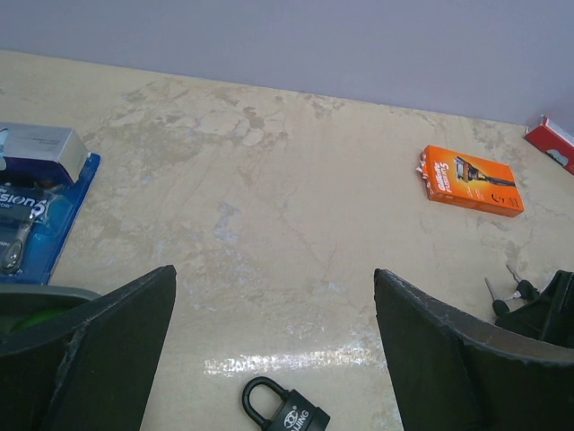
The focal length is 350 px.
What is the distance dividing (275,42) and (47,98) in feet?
1.09

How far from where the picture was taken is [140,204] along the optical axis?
17.09 inches

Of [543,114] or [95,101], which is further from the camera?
[543,114]

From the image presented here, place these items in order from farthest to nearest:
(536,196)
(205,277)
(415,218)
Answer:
(536,196) → (415,218) → (205,277)

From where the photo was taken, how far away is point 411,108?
0.69 meters

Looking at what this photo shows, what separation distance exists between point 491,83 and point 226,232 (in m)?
0.57

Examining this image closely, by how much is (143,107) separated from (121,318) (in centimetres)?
48.1

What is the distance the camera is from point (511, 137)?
2.408 feet

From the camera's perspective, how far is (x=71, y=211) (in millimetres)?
400

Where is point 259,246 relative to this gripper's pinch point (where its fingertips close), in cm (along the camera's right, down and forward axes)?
(-3.4, 1.2, 30.3)

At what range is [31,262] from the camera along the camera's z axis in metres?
0.36

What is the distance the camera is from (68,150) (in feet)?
1.21

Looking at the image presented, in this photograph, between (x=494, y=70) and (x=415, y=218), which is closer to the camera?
(x=415, y=218)

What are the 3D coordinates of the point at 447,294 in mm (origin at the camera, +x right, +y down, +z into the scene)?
(220, 108, 497)

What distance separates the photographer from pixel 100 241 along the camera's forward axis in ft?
1.31

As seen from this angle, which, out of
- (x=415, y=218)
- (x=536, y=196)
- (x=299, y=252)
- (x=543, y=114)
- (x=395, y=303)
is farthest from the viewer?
(x=543, y=114)

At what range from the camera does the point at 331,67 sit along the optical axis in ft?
1.93

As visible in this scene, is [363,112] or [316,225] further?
[363,112]

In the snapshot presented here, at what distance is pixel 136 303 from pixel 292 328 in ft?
1.06

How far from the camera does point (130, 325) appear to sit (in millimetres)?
105

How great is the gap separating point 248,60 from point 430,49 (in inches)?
11.82

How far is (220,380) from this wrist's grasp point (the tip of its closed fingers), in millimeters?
269

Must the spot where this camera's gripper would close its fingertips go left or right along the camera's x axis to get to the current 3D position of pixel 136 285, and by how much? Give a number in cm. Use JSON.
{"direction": "left", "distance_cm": 4.4}

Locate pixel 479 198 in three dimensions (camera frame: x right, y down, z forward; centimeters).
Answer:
(31.1, -3.2, 57.8)

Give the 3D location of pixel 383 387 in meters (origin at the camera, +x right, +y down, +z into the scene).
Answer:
(0.107, 0.198, 0.408)

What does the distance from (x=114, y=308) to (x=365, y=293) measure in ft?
1.31

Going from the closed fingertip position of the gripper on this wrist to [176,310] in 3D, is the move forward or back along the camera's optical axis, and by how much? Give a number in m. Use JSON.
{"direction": "forward", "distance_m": 0.237}
